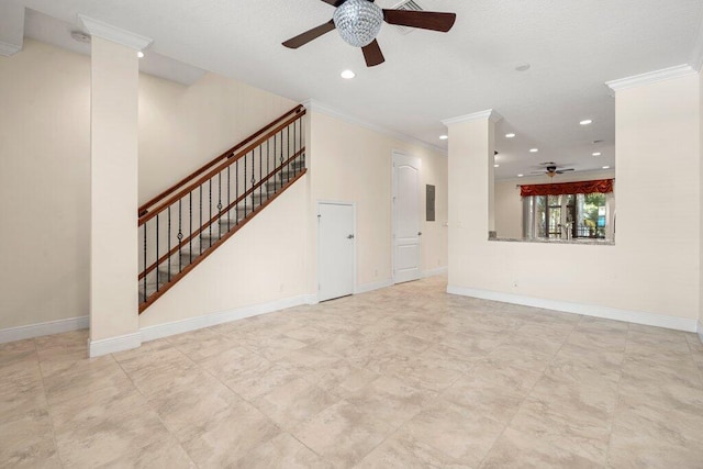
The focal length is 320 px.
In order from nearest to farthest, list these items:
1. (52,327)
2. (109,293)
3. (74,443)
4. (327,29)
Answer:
(74,443)
(327,29)
(109,293)
(52,327)

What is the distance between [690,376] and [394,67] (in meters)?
3.96

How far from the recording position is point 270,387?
7.72 feet

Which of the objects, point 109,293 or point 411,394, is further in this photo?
point 109,293

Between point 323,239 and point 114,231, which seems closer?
point 114,231

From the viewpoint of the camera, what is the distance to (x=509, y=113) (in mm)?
5207

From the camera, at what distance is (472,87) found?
4246mm

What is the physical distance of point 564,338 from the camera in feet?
11.0

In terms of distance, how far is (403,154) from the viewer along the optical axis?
6.66 m

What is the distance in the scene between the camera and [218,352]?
3.04 metres

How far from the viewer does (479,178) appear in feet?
17.2

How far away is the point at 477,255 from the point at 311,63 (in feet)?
12.6

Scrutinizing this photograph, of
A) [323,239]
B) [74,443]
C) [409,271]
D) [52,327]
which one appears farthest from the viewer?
[409,271]

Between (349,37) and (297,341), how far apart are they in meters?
2.77

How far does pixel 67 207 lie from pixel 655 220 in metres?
7.03

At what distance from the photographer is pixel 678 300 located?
373cm

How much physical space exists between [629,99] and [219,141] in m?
5.66

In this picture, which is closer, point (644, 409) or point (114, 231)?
point (644, 409)

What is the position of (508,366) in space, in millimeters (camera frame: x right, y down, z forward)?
(1314, 1107, 2676)

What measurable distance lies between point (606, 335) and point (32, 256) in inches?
252

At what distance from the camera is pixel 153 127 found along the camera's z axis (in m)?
4.32

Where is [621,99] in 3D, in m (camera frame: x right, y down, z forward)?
(3.45, -1.73, 4.08)

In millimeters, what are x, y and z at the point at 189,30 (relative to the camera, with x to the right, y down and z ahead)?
(-1552, -1957, 3053)
